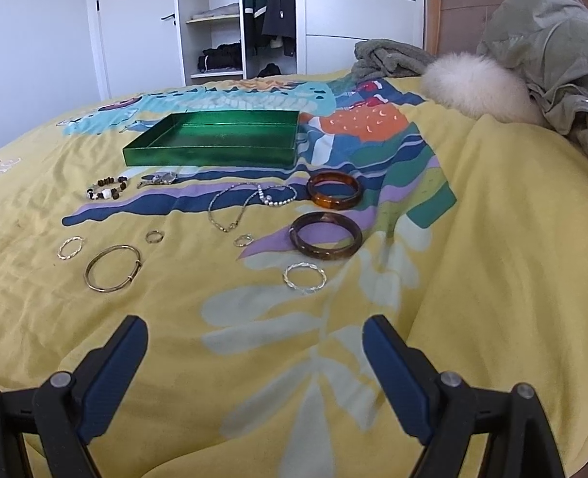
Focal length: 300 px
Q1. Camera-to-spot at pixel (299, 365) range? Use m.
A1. 0.193 m.

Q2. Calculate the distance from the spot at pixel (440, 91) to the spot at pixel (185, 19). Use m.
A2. Around 1.695 m.

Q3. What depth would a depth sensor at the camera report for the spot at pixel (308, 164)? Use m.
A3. I'd estimate 0.452 m.

